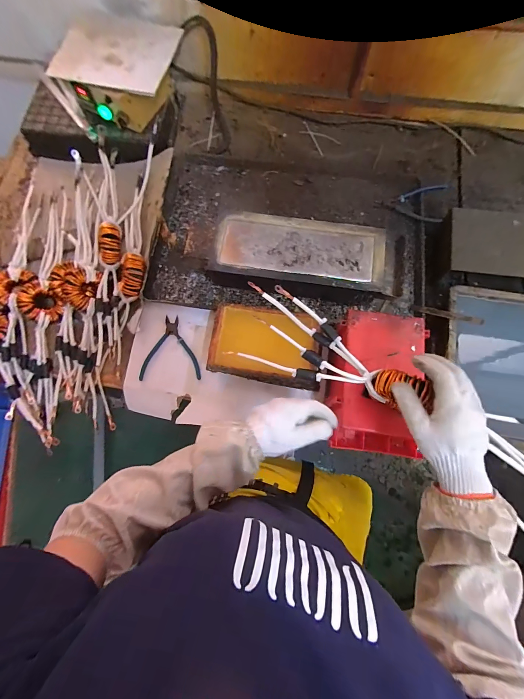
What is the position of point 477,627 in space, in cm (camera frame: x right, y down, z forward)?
(21.9, 28.2, 30.5)

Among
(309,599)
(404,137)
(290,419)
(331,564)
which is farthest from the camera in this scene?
(404,137)

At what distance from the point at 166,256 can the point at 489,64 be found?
34.30 inches

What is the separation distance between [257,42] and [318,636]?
104.1 cm

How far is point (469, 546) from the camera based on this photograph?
1.047 ft

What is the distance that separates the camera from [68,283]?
59.8cm

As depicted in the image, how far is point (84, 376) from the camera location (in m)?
0.634

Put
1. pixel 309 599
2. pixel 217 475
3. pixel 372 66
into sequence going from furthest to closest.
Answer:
pixel 372 66
pixel 217 475
pixel 309 599

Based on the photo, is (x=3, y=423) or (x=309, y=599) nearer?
(x=309, y=599)

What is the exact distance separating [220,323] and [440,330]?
1.490 ft

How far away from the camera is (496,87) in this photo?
0.729m

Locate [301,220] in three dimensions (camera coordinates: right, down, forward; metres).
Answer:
(0.080, -0.260, 0.608)

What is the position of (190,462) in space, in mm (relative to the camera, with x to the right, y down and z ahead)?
(-88, 139, 370)

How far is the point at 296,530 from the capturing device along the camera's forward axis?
26.5 centimetres

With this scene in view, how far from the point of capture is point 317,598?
0.677 ft

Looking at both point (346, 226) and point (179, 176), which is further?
point (179, 176)

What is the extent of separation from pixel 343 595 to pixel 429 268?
2.204 ft

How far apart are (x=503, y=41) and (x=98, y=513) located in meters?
1.160

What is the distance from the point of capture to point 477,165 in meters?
0.755

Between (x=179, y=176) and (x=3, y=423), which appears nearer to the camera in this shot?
(x=3, y=423)

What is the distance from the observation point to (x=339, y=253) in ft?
1.939

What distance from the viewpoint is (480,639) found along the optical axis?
300 mm

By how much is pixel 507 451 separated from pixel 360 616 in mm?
360
